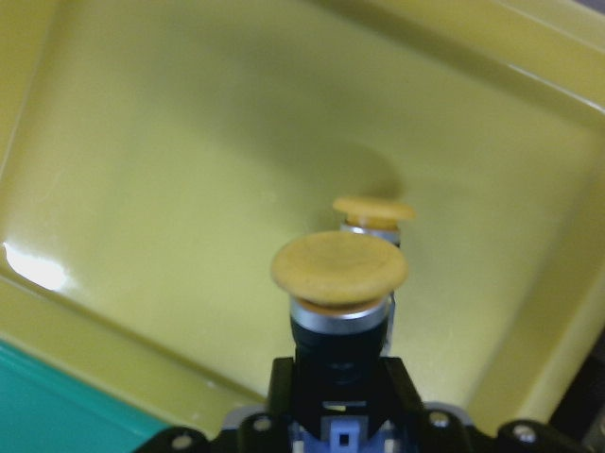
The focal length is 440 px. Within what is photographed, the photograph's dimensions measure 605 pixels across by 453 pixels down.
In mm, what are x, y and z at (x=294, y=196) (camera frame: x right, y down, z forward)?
(-5, -17, 233)

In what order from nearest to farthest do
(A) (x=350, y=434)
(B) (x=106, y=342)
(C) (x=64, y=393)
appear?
(A) (x=350, y=434) → (C) (x=64, y=393) → (B) (x=106, y=342)

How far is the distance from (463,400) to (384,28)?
199 millimetres

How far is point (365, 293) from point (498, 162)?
14.1cm

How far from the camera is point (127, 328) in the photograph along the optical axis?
0.250 metres

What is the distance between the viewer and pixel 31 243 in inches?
9.74

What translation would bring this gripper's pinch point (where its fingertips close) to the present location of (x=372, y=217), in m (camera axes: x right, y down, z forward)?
(0.019, -0.063, 0.039)

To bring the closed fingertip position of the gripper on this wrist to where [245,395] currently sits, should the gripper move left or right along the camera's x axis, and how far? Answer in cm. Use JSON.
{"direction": "left", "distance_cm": 4.5}

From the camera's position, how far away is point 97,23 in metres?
0.226

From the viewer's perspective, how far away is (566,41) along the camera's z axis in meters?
0.191

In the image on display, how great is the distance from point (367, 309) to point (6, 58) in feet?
0.759

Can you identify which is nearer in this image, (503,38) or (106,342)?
(503,38)

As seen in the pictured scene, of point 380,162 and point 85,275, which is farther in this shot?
point 85,275

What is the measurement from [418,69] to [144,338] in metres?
0.207

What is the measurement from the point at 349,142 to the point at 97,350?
0.581 ft

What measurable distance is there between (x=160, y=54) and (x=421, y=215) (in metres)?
0.159

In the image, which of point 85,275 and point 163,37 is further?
point 85,275

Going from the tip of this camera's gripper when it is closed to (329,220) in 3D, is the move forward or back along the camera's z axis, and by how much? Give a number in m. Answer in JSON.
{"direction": "forward", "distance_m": 0.073}

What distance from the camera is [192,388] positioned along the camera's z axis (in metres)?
0.243

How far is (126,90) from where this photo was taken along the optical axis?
0.754ft

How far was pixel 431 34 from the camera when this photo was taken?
213 mm

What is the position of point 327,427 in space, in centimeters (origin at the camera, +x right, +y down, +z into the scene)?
(0.7, 5.8, 12.8)

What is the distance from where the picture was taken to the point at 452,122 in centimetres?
22.1

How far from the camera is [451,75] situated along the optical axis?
21.7 centimetres

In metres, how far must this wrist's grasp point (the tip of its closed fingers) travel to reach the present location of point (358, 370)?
0.036

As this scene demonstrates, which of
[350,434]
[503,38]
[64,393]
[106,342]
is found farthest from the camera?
[106,342]

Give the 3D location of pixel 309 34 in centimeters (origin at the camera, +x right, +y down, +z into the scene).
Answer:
(0.3, -9.7, 21.9)
